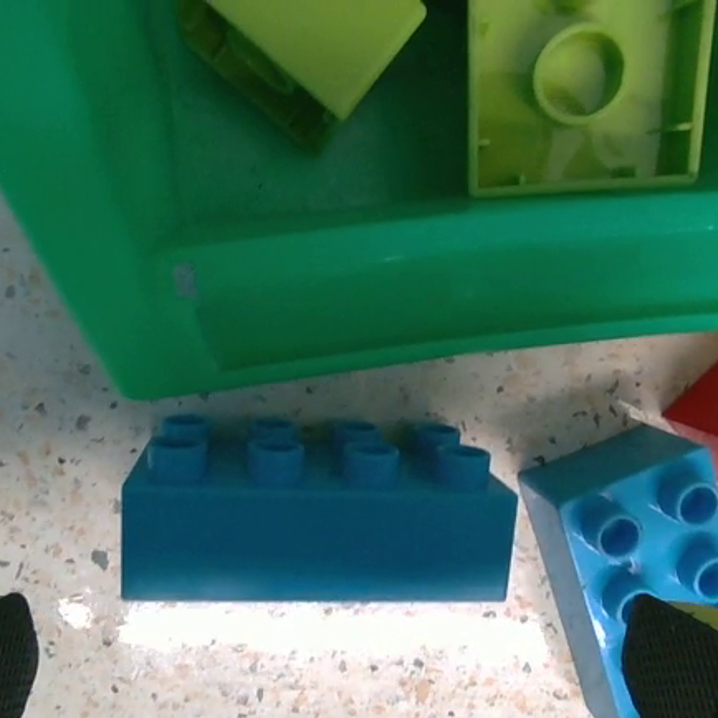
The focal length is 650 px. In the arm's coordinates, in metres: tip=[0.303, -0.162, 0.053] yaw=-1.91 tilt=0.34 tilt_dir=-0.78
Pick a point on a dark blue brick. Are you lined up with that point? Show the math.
Dark blue brick: pixel (318, 521)
Spot straight below the gripper: (319, 596)
Gap right in the picture: about 0.000 m
Gap up in the picture: about 0.013 m
Picture right, in the arm's axes = (cos(yaw), sin(yaw)) = (cos(-1.91), sin(-1.91)) = (-0.333, -0.943)
Picture up, in the arm's axes = (-sin(yaw), cos(yaw)) = (0.943, -0.333)
Move = gap right * picture right + gap up * picture up = 0.000 * (-0.333, -0.943) + 0.013 * (0.943, -0.333) = (0.012, -0.004) m
New position = tip + move = (0.303, -0.162) + (0.012, -0.004) = (0.315, -0.166) m
Distance to move = sqrt(0.012^2 + (-0.004)^2) = 0.013 m
Lined up (within 0.02 m)? 0.013 < 0.02, so yes
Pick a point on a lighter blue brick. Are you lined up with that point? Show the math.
Lighter blue brick: pixel (636, 563)
Spot straight below the gripper: (319, 596)
Gap right in the picture: about 0.063 m
Gap up in the picture: about -0.003 m
Picture right, in the arm's axes = (cos(yaw), sin(yaw)) = (cos(-1.91), sin(-1.91)) = (-0.333, -0.943)
Picture up, in the arm's axes = (-sin(yaw), cos(yaw)) = (0.943, -0.333)
Move = gap right * picture right + gap up * picture up = 0.063 * (-0.333, -0.943) + (-0.003) * (0.943, -0.333) = (-0.024, -0.058) m
New position = tip + move = (0.303, -0.162) + (-0.024, -0.058) = (0.279, -0.220) m
Distance to move = sqrt((-0.024)^2 + (-0.058)^2) = 0.063 m
Lined up (within 0.02 m)? 0.063 >= 0.02, so no
